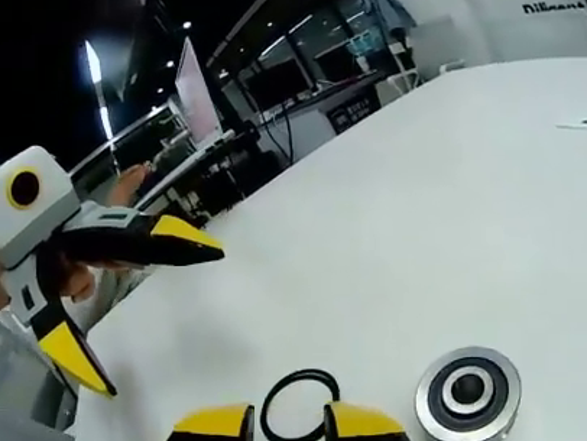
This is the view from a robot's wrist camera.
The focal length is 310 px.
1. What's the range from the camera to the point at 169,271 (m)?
0.426 m
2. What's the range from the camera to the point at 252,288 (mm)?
263 mm
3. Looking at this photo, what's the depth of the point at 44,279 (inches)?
6.0 in
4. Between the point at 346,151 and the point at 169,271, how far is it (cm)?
34.0 cm
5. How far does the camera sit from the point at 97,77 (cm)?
294.7 cm
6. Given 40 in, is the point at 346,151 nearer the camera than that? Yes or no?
yes
